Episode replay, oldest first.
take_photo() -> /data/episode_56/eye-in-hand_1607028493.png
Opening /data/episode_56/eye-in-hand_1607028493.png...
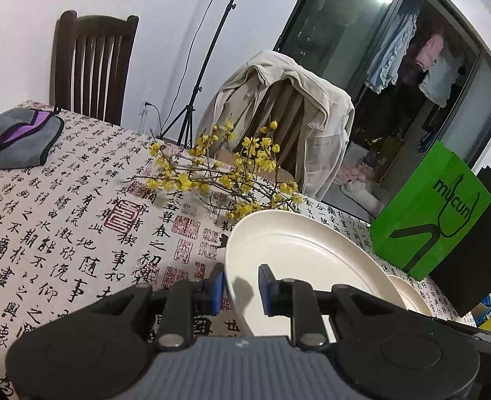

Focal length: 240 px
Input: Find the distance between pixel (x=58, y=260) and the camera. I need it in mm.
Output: 201
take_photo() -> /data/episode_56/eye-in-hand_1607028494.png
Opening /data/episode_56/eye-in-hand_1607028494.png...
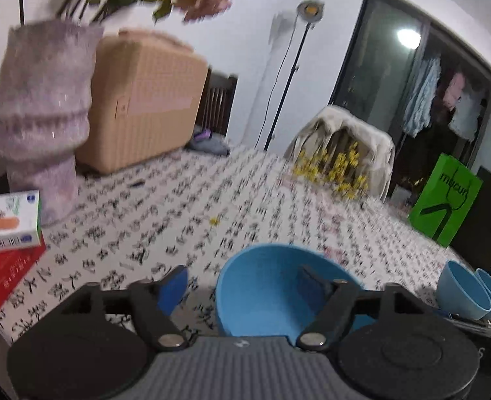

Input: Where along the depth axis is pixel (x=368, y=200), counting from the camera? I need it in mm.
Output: 763
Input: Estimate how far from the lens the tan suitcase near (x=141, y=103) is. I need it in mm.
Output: 370
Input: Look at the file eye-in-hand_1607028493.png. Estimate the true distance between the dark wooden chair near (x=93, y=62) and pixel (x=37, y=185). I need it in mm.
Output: 589
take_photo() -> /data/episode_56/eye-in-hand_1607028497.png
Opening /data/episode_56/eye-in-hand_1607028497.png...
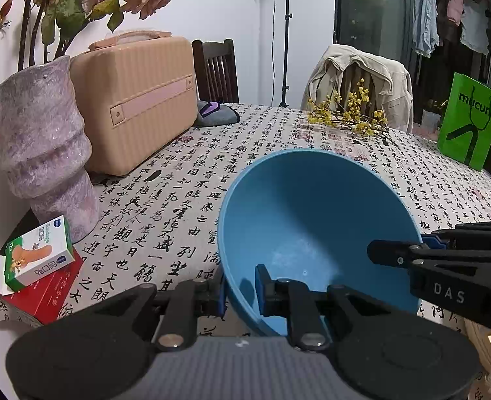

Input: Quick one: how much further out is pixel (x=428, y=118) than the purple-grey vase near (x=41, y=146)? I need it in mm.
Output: 2695
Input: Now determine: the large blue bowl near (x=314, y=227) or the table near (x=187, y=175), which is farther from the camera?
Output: table
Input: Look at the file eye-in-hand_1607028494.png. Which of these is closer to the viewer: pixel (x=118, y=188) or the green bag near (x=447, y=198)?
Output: pixel (x=118, y=188)
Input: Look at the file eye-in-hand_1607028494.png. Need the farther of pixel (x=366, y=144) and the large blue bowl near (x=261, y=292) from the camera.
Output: pixel (x=366, y=144)
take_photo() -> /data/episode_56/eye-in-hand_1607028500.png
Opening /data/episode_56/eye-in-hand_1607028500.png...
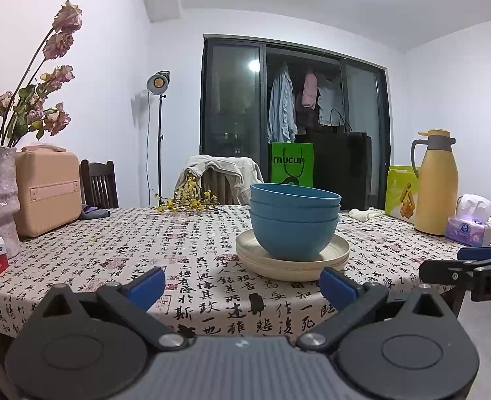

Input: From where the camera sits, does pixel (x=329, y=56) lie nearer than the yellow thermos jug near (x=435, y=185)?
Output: No
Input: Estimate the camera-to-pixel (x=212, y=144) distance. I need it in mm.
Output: 2478
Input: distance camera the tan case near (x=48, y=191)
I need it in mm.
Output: 540
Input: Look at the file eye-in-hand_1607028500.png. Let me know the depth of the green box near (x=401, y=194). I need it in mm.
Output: 788
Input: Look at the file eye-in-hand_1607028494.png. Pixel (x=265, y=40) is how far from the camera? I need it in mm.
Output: 1520
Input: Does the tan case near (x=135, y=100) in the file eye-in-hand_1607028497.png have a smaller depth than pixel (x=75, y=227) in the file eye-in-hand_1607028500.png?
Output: Yes
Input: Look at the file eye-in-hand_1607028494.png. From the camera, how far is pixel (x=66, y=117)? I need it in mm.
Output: 198
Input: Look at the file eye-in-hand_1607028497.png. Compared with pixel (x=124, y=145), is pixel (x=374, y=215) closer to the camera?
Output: Yes
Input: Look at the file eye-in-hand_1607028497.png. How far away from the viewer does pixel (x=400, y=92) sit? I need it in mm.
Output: 1061
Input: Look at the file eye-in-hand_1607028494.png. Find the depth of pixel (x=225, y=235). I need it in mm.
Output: 351
